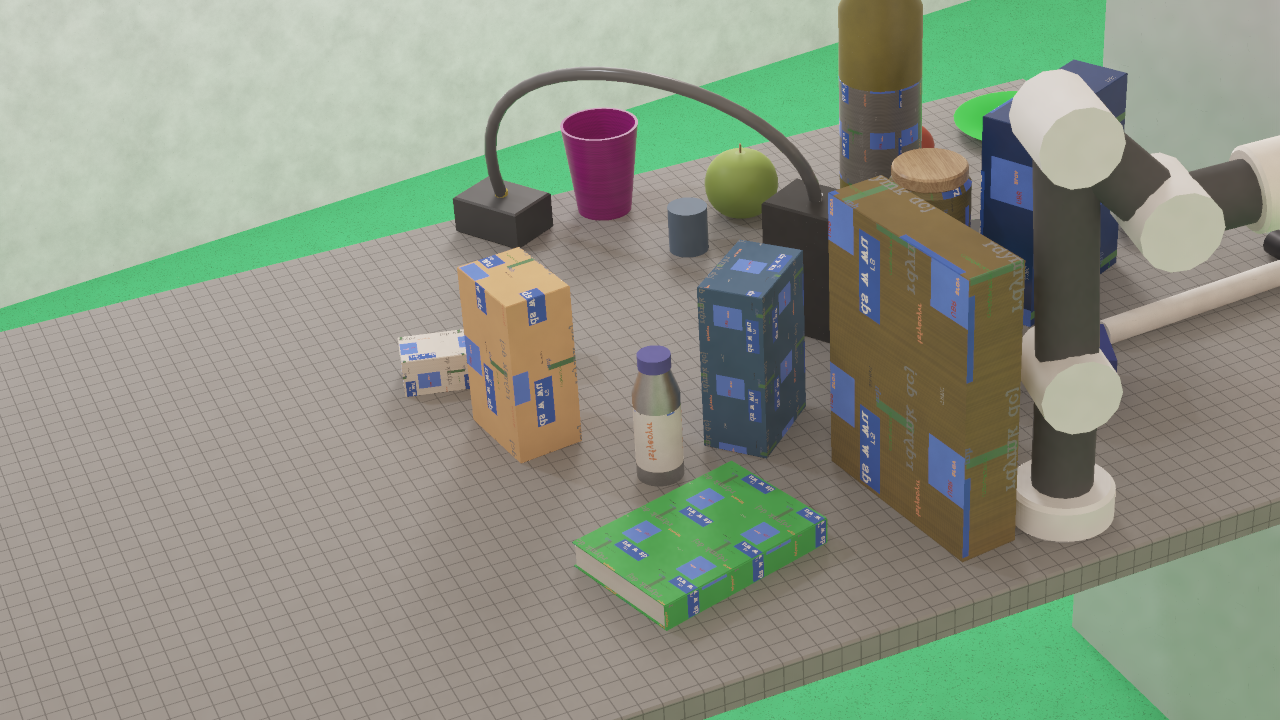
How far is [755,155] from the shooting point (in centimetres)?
242.6

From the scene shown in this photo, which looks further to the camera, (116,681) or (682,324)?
(682,324)

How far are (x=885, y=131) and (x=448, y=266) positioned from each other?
0.484 metres

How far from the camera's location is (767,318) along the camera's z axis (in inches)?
78.01

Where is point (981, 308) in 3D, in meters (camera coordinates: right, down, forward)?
(0.269, -0.041, 1.776)

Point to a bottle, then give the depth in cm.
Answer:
(657,419), 198.1 cm

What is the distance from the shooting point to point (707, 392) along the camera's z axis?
80.24 inches

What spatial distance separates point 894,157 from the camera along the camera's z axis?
94.03 inches

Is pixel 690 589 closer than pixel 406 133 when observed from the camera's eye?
Yes

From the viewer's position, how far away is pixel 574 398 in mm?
2062

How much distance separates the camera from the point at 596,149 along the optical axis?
2414 millimetres

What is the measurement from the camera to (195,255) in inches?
172.28

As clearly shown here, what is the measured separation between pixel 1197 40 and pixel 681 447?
0.952m

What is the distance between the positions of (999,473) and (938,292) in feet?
0.575

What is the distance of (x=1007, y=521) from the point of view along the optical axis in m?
1.902

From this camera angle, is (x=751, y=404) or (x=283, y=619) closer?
(x=283, y=619)

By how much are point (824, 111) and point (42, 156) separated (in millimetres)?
1629

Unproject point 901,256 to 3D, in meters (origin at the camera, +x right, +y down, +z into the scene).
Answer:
(0.212, -0.084, 1.830)
